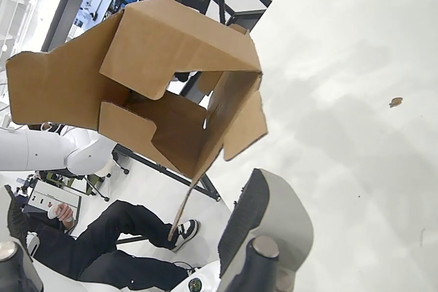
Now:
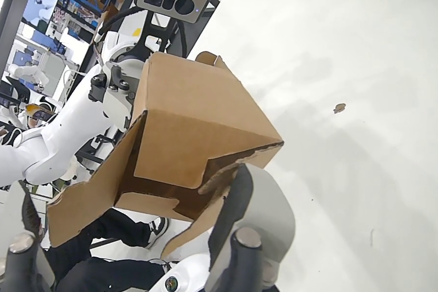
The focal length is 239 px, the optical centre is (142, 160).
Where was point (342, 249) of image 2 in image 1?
[389, 250]
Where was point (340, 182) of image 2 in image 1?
[392, 179]
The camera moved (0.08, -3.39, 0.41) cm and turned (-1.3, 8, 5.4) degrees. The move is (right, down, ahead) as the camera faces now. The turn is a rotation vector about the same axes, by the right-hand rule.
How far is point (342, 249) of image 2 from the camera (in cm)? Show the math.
Same point in image 1: (389, 250)
Lens distortion: too large to triangulate
Depth ≈ 23.7 cm
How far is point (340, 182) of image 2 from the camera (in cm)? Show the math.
Same point in image 1: (392, 179)
Lens distortion: too large to triangulate
Depth ≈ 25.7 cm
